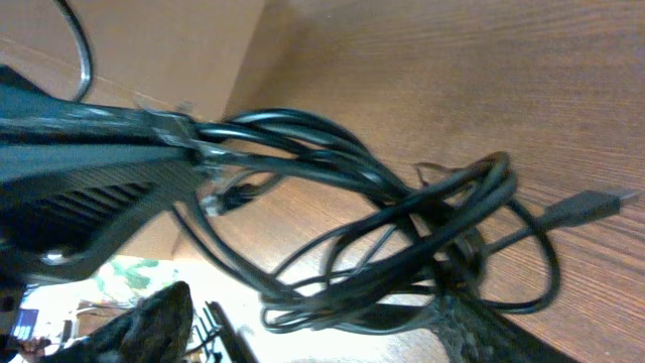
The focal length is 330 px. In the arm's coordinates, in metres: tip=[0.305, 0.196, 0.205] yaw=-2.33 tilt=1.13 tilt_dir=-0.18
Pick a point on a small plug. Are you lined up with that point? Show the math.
Small plug: pixel (585, 206)
Going straight down, the gripper lands at: (556, 320)
Offset right in the image ~ 0.037 m
Offset up in the image ~ 0.073 m
Image right, in the arm's axes = (cos(yaw), sin(yaw)) = (cos(-2.33), sin(-2.33)) = (-0.688, -0.725)
Image up, in the arm's axes = (-sin(yaw), cos(yaw)) = (0.725, -0.688)
Move = offset right * image right + offset up * image up = 0.037 * (-0.688, -0.725) + 0.073 * (0.725, -0.688) = (0.027, -0.077) m
Target = tip + move = (0.305, 0.196) + (0.027, -0.077) = (0.332, 0.119) m
Distance to move = sqrt(0.027**2 + (-0.077)**2) = 0.082 m
Lined up (within 0.02 m)? 0.082 >= 0.02, so no
